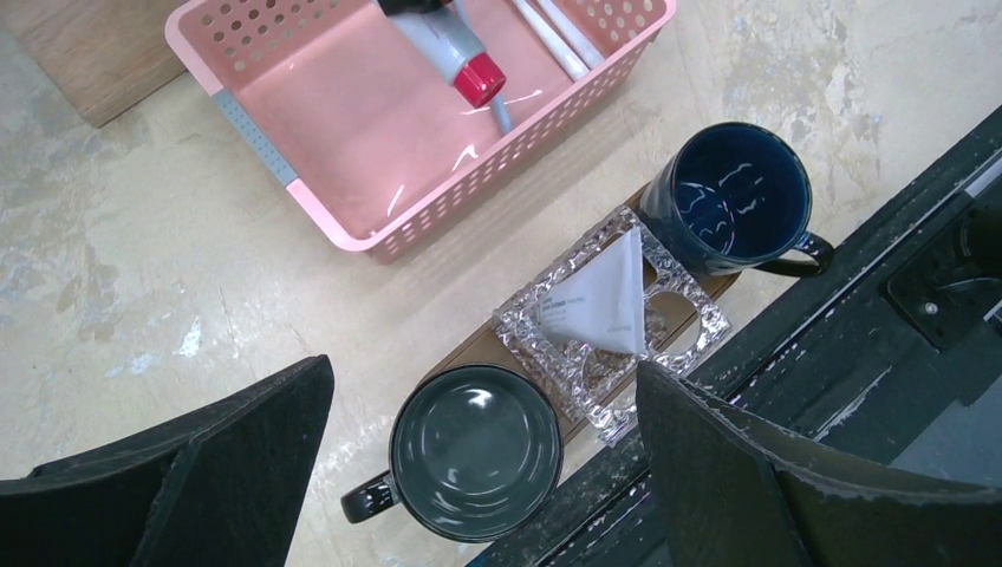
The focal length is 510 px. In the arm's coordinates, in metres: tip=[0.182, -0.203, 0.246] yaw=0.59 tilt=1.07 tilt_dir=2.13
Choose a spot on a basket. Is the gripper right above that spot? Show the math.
Basket: pixel (370, 138)
Going straight down, the gripper lands at: (479, 387)
Error right in the picture ~ -0.092 m
Error up in the picture ~ 0.199 m
Picture right, in the arm's axes = (cos(yaw), sin(yaw)) = (cos(0.59), sin(0.59)) = (0.831, 0.556)
Picture up, in the arm's axes = (-sin(yaw), cos(yaw)) = (-0.556, 0.831)
Move = error right * picture right + error up * picture up = -0.092 * (0.831, 0.556) + 0.199 * (-0.556, 0.831) = (-0.187, 0.114) m
New position = tip + move = (0.182, -0.203) + (-0.187, 0.114) = (-0.005, -0.089) m
Distance to move = sqrt((-0.187)**2 + 0.114**2) = 0.219 m
Lined up (within 0.02 m)? 0.219 >= 0.02, so no
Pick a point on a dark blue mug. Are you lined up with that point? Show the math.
Dark blue mug: pixel (724, 203)
Going straight down, the gripper lands at: (479, 387)
Error right in the picture ~ 0.182 m
Error up in the picture ~ 0.138 m
Picture right, in the arm's axes = (cos(yaw), sin(yaw)) = (cos(0.59), sin(0.59)) = (0.831, 0.556)
Picture up, in the arm's axes = (-sin(yaw), cos(yaw)) = (-0.556, 0.831)
Move = error right * picture right + error up * picture up = 0.182 * (0.831, 0.556) + 0.138 * (-0.556, 0.831) = (0.075, 0.216) m
New position = tip + move = (0.182, -0.203) + (0.075, 0.216) = (0.257, 0.013) m
Distance to move = sqrt(0.075**2 + 0.216**2) = 0.229 m
Lined up (within 0.02 m)? 0.229 >= 0.02, so no
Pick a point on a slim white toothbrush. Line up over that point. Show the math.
Slim white toothbrush: pixel (568, 59)
Going straight down, the gripper lands at: (479, 387)
Error right in the picture ~ 0.070 m
Error up in the picture ~ 0.274 m
Picture right, in the arm's axes = (cos(yaw), sin(yaw)) = (cos(0.59), sin(0.59)) = (0.831, 0.556)
Picture up, in the arm's axes = (-sin(yaw), cos(yaw)) = (-0.556, 0.831)
Move = error right * picture right + error up * picture up = 0.070 * (0.831, 0.556) + 0.274 * (-0.556, 0.831) = (-0.094, 0.267) m
New position = tip + move = (0.182, -0.203) + (-0.094, 0.267) = (0.088, 0.064) m
Distance to move = sqrt((-0.094)**2 + 0.267**2) = 0.283 m
Lined up before the move (within 0.02 m)? 0.283 >= 0.02, so no
